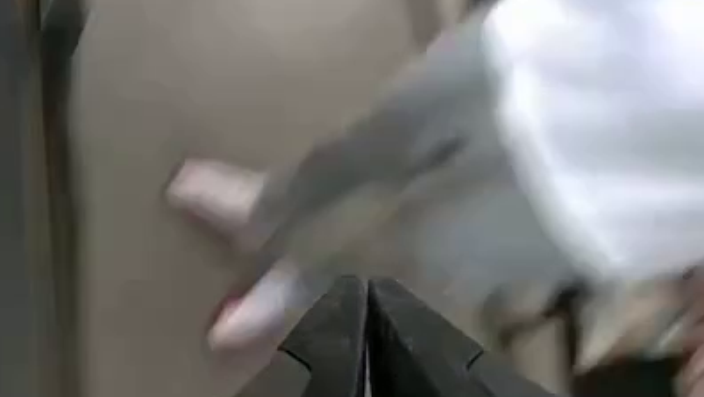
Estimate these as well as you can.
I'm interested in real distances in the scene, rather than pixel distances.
1. Based on this photo, what's the distance between point [399, 348] and point [24, 61]?
about 0.404m
2. If you measured from the camera, would point [4, 16] or point [272, 396] be closer?
point [272, 396]
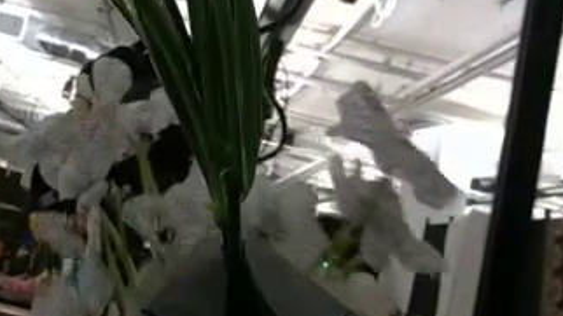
3. Based on this photo, what's the distance between point [513, 184] and point [30, 2]?
about 4.869m
4. If you measured from the camera, would point [562, 185] or point [544, 42] be closer?
point [544, 42]
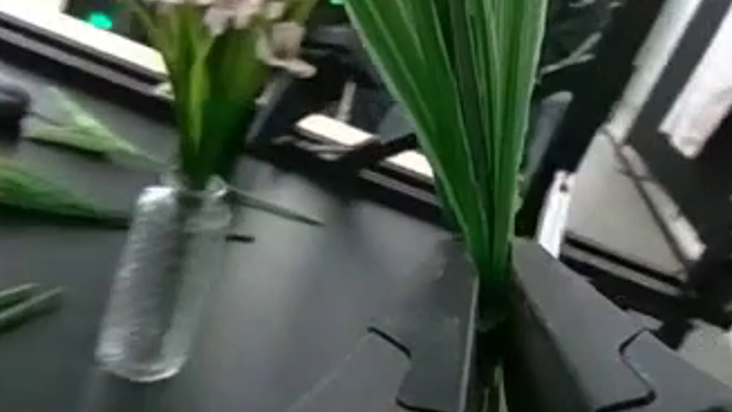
5. Based on this photo, what's the distance between point [218, 363] and point [182, 236]?
about 0.127m
6. If you measured from the camera, would point [186, 68] or point [366, 155] be closer?
point [186, 68]
